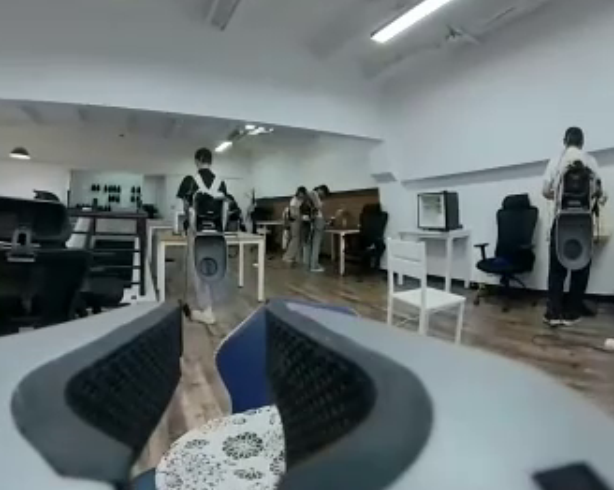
(1) how much behind the spot at pixel column 173, row 14 is the spot at pixel column 489, row 197
In m, please.
Solution: 1.07 meters
(2) Depth reading at the spot at pixel column 386, row 174? In m, please.
Solution: 4.21 meters
(3) distance camera the spot at pixel column 148, row 86
In m, please.
Solution: 2.21 meters
(4) Nearer to camera: the spot at pixel column 386, row 25, or the spot at pixel column 358, row 86?
Solution: the spot at pixel column 386, row 25
